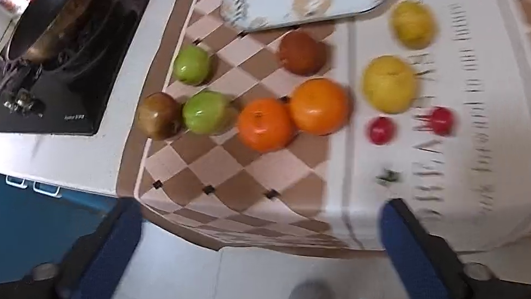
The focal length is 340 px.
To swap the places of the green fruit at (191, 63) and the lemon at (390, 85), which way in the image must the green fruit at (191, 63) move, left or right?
right
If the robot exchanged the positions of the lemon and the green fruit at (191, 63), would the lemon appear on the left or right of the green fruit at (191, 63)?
left
